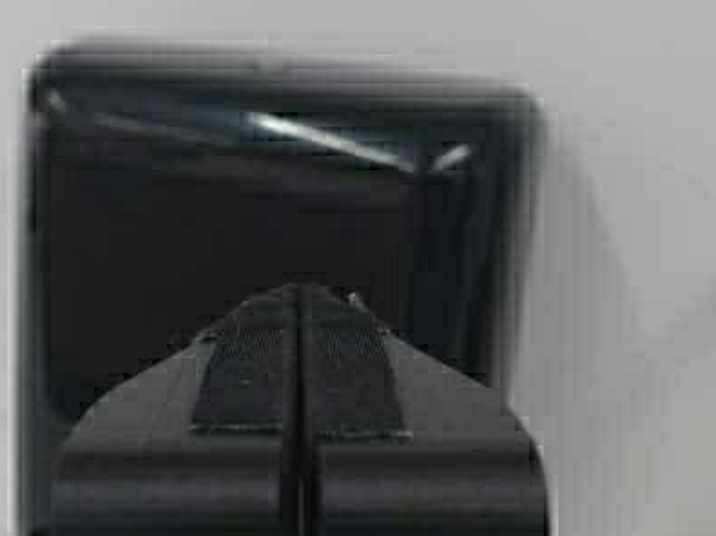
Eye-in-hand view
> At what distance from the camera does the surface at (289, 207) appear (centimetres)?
67.2 centimetres
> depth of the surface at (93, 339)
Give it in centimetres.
72.8 centimetres
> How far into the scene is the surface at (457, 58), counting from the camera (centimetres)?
78.7 centimetres
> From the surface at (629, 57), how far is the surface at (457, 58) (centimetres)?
10.8 centimetres
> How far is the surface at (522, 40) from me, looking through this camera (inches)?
30.4 inches
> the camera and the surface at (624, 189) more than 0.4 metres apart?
Yes
